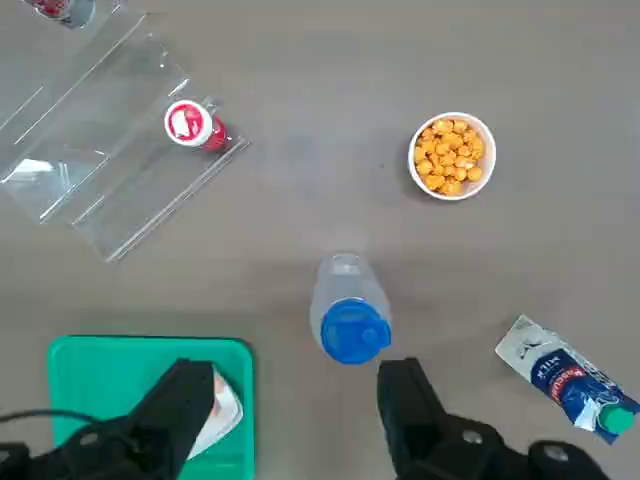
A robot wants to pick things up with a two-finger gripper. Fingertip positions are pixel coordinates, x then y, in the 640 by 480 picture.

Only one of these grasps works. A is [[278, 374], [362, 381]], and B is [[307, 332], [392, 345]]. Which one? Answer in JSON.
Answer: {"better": "B", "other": "misses"}

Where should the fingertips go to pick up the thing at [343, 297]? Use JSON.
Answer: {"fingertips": [[309, 326], [396, 315]]}

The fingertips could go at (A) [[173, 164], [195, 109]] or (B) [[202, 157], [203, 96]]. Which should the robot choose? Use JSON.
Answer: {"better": "B", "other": "finger_hits_object"}

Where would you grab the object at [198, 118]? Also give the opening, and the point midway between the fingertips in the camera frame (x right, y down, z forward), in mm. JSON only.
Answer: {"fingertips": [[186, 153], [206, 100]], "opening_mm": 74, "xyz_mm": [-166, -154, 506]}

